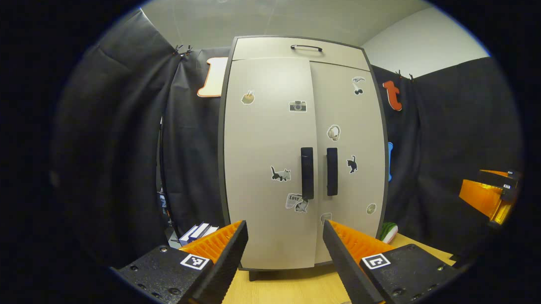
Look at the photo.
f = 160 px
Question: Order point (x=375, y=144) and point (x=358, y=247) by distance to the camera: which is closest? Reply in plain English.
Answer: Point (x=375, y=144) and point (x=358, y=247) differ in depth, and the closer of them is point (x=358, y=247).

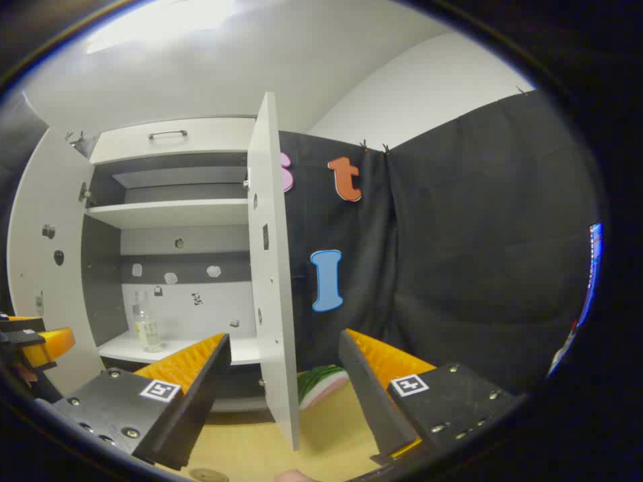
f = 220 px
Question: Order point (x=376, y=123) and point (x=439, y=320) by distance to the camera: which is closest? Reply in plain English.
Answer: Point (x=376, y=123) and point (x=439, y=320) differ in depth, and the closer of them is point (x=439, y=320).

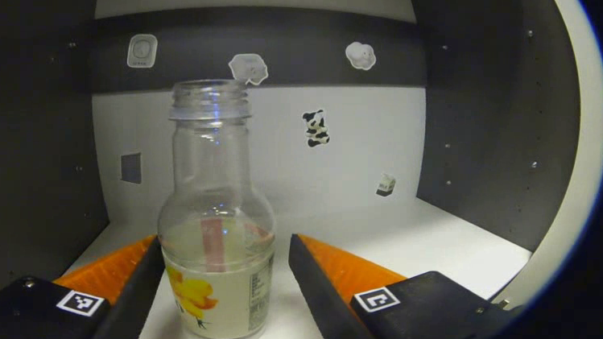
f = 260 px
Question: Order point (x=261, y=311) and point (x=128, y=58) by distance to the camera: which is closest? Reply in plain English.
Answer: Point (x=261, y=311) and point (x=128, y=58) differ in depth, and the closer of them is point (x=261, y=311).

